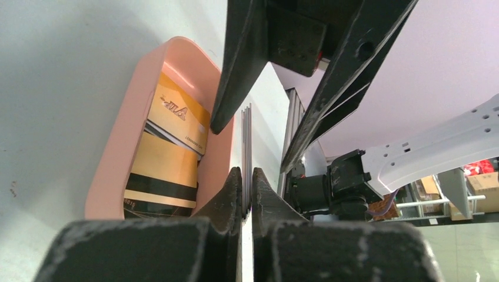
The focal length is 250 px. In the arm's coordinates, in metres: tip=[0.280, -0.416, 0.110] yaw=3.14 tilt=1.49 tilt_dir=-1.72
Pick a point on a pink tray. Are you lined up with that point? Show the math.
Pink tray: at (177, 59)
Where the gripper would land if it went straight down: (146, 196)
Offset right in the image ~ -0.006 m (measured parallel to the ground, though from here the point appears right of the landing spot)
Offset up in the image ~ 0.134 m
Image right, in the arm's axes = (cos(yaw), sin(yaw)) = (cos(3.14), sin(3.14)) = (-1.000, 0.002)
Image up, in the arm's axes = (-sin(yaw), cos(yaw)) = (-0.002, -1.000)
Move = offset right * image right + offset up * image up = -0.006 * (-1.000, 0.002) + 0.134 * (-0.002, -1.000) = (0.006, -0.134) m
Goal = tip + move = (0.280, -0.416) + (0.006, -0.134) = (0.286, -0.550) m
Length of the move = sqrt(0.006**2 + (-0.134)**2) = 0.134 m
Lined up (within 0.02 m)? 0.134 >= 0.02, so no
